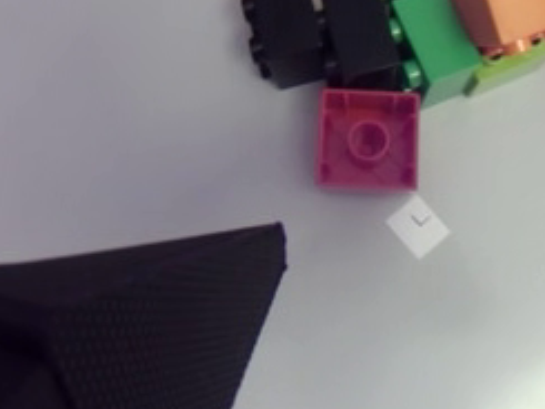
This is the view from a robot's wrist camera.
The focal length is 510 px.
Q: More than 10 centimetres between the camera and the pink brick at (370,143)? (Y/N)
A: Y
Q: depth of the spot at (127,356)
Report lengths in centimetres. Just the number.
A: 6.4
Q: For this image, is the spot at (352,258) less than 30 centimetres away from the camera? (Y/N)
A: Y
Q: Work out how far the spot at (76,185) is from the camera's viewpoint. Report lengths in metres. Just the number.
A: 0.197
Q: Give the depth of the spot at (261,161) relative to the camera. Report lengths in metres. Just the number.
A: 0.185
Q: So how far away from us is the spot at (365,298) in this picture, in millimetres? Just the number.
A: 175
